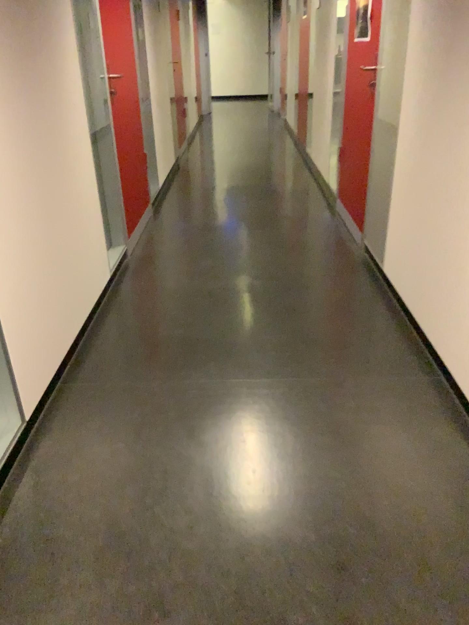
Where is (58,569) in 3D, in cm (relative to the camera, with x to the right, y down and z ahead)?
(-45, 68, 135)

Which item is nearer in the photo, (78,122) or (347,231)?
(78,122)

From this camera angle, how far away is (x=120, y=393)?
203 centimetres

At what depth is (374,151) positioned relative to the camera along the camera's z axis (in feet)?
9.74

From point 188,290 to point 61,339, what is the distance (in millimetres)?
923

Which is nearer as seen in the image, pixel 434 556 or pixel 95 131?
pixel 434 556

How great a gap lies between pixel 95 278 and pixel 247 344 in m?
0.85

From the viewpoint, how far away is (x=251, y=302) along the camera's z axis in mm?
2707

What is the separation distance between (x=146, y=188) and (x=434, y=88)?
2502mm

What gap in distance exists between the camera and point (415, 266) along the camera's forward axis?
89.5 inches

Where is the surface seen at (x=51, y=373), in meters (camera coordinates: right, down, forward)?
(-0.68, 0.26, 1.97)

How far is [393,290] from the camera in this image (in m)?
2.60

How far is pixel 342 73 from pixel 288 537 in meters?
3.45

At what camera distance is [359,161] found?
3.31 m

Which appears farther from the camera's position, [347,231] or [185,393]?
[347,231]

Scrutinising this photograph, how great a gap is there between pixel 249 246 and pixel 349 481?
6.97ft

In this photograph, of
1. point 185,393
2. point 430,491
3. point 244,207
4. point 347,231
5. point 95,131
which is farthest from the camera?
point 244,207

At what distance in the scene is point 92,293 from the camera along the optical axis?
2.55m

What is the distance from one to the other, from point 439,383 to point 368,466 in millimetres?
572

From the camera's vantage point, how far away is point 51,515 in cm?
150

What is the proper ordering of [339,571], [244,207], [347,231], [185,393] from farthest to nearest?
1. [244,207]
2. [347,231]
3. [185,393]
4. [339,571]

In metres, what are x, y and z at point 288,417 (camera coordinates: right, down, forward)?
(0.19, 0.40, 1.86)

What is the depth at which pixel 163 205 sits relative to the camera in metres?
4.43
